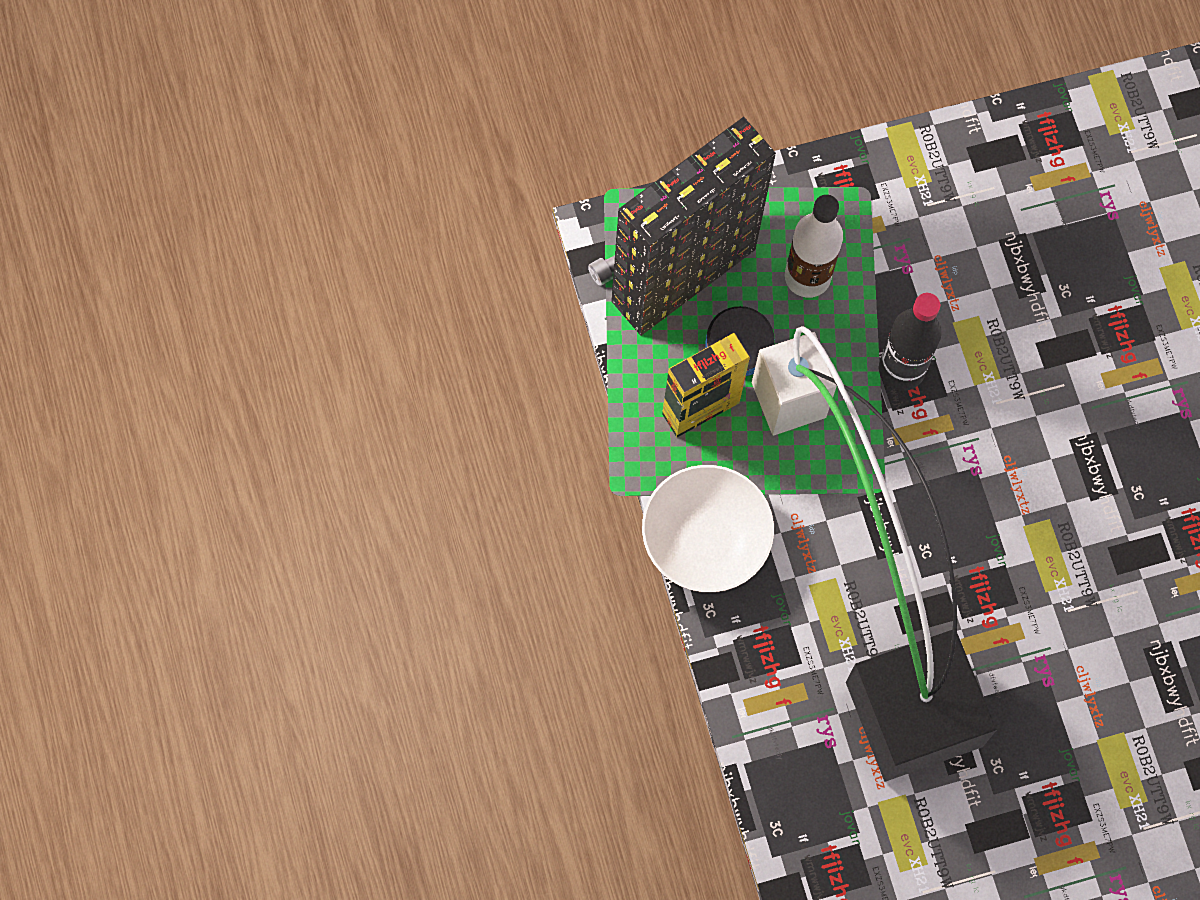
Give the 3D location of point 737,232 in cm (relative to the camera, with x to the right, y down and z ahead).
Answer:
(17.0, -26.8, 329.8)

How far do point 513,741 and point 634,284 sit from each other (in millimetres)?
1117

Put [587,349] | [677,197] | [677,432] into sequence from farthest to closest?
[587,349], [677,432], [677,197]

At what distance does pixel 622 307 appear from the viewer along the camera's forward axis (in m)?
3.37

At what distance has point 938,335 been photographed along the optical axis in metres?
3.24

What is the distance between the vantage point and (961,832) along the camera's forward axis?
3.21 meters

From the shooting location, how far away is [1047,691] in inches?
128.43

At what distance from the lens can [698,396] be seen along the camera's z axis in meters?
3.23

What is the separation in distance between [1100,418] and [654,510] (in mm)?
581

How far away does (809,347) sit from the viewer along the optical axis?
10.667 ft

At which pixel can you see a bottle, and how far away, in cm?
[815, 249], 326.4 cm

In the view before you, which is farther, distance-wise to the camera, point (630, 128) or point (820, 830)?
point (630, 128)

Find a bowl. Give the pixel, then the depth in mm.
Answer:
(708,528), 3310 mm

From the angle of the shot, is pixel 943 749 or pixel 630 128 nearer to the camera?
pixel 943 749

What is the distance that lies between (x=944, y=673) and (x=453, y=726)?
1270 mm

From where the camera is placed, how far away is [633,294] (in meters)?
3.29

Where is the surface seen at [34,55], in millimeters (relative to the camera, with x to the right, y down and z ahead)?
(-947, -660, 4472)

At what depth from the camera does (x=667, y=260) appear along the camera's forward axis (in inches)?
125.51

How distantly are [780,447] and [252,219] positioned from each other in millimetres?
1368
